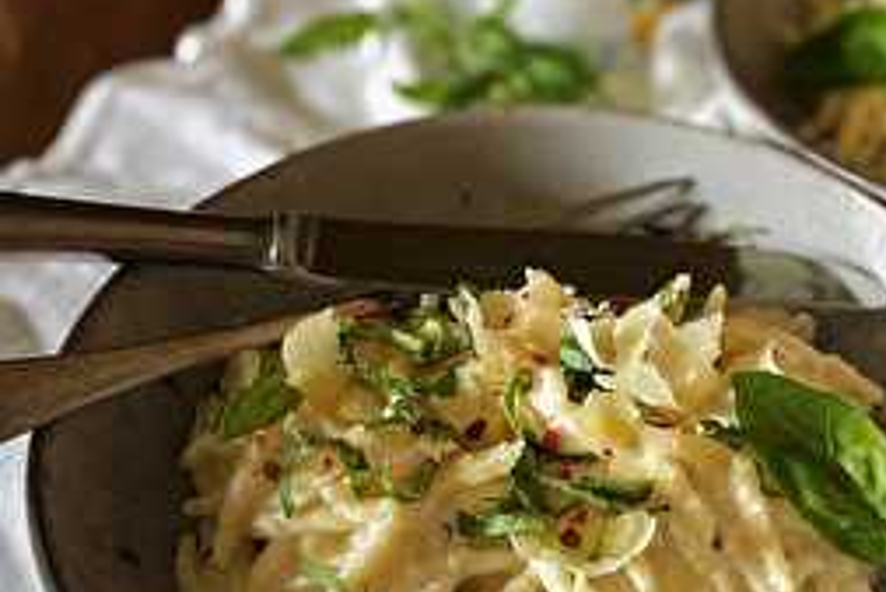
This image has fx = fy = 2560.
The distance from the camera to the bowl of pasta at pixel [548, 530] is fifty-five centimetres.
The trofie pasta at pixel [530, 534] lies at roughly fifty-five centimetres from the camera.
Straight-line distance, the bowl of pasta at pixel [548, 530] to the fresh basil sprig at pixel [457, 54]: twenty-seven centimetres.
